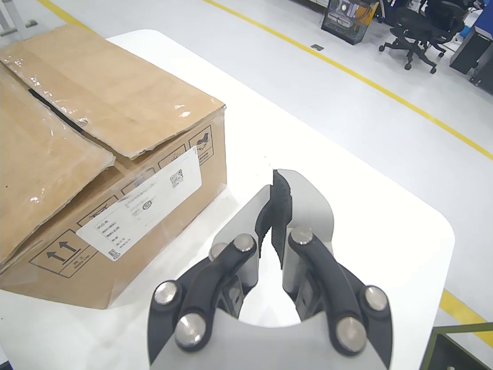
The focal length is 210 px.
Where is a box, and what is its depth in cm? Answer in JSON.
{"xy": [101, 182], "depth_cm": 16.8}
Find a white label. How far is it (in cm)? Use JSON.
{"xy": [115, 231], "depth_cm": 19.7}
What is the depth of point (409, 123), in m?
1.66
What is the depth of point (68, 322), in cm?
24.0
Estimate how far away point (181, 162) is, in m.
0.23
